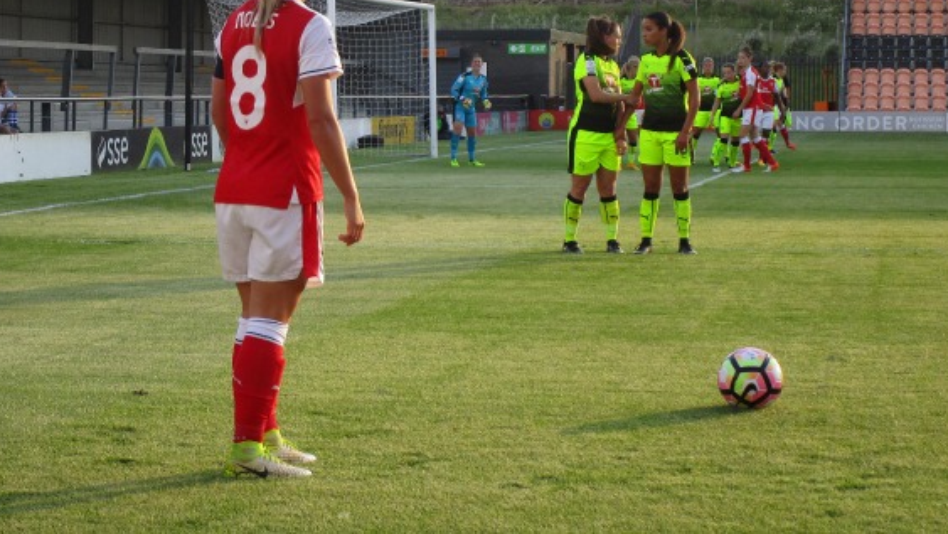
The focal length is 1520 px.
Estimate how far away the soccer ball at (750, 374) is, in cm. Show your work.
Opposite edges: (716, 378), (783, 378)
Real size ≈ 28.1 cm
Apparent size = 783 − 716 = 67 px
Distance from the camera = focal length × real size ÷ apparent size = 1520 × 28.1 ÷ 67 = 637.5 cm
